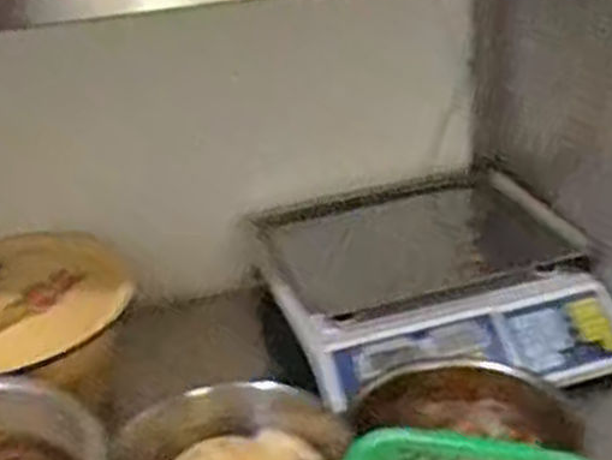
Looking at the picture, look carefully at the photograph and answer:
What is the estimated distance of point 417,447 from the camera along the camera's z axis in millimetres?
658

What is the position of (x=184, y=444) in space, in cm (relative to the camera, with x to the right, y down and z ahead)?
(-9.4, 16.6, 74.2)

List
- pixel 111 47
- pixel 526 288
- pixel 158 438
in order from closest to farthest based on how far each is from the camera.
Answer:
pixel 158 438 → pixel 111 47 → pixel 526 288

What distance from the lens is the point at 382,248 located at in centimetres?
115.2

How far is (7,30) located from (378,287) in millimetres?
594

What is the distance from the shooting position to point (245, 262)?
1104 mm

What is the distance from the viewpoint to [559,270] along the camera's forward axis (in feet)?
3.349

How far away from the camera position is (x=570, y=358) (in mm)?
924

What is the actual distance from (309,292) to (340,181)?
145mm

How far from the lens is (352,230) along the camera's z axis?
1.132m

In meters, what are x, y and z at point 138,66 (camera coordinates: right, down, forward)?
(-0.161, -0.158, 0.902)

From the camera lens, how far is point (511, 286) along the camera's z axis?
1.020 metres

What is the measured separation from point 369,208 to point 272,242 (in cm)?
12.6

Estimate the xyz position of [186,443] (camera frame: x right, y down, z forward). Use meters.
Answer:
(-0.092, 0.165, 0.742)

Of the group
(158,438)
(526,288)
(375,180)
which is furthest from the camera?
(375,180)

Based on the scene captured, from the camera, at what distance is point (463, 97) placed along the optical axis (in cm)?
109.7

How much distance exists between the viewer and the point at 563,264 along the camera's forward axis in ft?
3.364

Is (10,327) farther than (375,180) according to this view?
No

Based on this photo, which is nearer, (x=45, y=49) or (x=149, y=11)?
(x=45, y=49)

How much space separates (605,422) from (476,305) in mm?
171

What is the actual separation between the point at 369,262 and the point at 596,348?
1.027 feet

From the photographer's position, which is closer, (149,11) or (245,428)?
(245,428)

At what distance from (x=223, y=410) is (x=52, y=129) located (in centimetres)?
29.0
